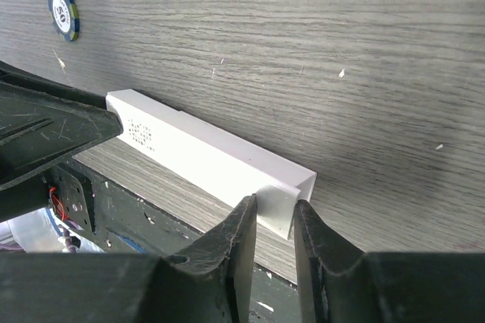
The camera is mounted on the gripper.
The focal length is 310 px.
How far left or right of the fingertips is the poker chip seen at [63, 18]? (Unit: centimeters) left: 16.9
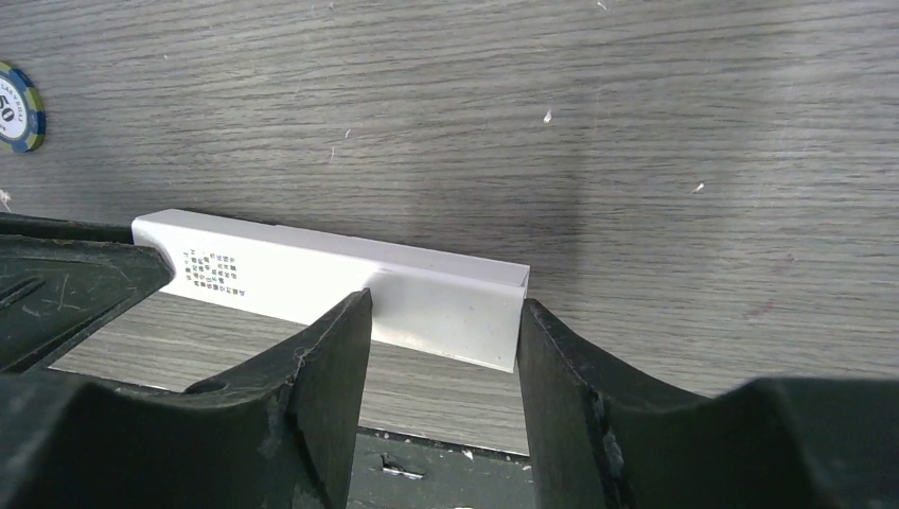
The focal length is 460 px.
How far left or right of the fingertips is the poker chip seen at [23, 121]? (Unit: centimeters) left: 18.9
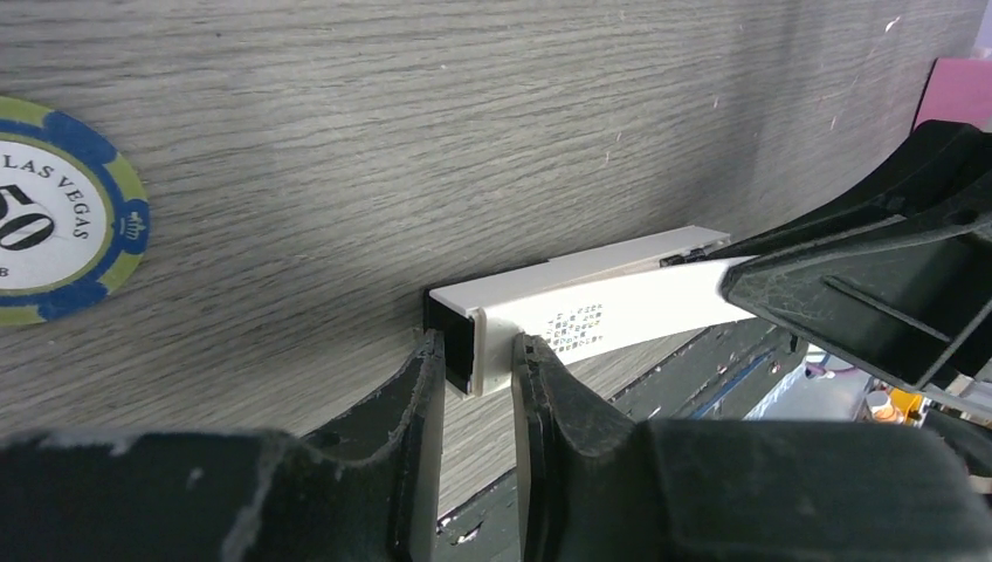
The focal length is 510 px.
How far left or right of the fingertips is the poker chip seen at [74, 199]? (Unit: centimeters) left: 7.3
